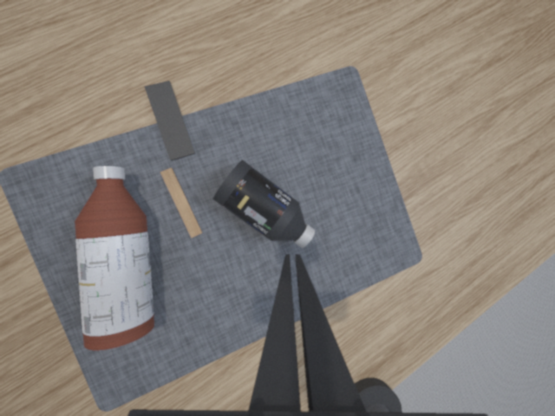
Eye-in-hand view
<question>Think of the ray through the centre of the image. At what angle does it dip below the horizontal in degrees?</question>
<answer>80</answer>
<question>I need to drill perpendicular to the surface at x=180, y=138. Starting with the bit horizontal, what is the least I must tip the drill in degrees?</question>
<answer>90</answer>
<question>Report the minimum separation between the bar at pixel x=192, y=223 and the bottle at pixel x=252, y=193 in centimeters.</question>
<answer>3.8</answer>
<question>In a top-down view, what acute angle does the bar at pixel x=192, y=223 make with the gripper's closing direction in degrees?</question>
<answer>65</answer>
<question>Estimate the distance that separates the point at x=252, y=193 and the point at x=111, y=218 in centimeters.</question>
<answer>15.1</answer>
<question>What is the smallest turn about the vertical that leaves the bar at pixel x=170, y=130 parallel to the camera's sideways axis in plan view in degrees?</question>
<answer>71</answer>
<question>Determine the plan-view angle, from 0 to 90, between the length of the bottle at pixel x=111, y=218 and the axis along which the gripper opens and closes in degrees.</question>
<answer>85</answer>
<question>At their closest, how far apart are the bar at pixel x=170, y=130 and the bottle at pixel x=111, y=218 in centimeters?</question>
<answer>5.4</answer>
